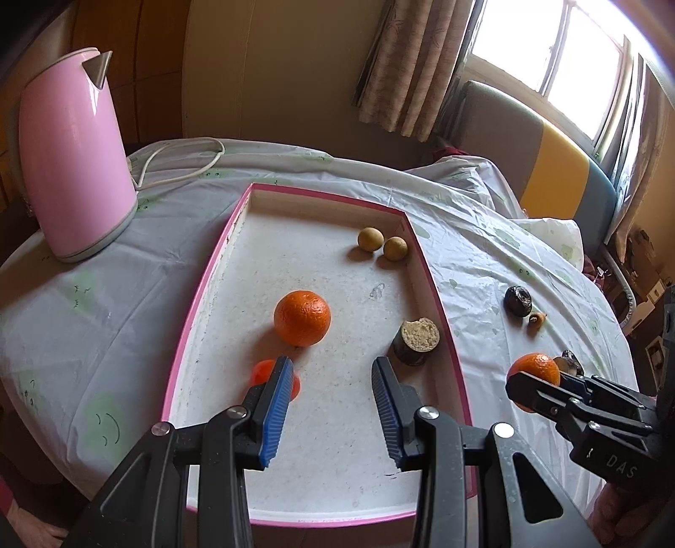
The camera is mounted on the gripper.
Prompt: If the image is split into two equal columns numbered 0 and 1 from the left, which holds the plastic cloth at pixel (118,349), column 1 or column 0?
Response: column 0

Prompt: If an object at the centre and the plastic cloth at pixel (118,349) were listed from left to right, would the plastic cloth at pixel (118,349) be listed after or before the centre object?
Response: before

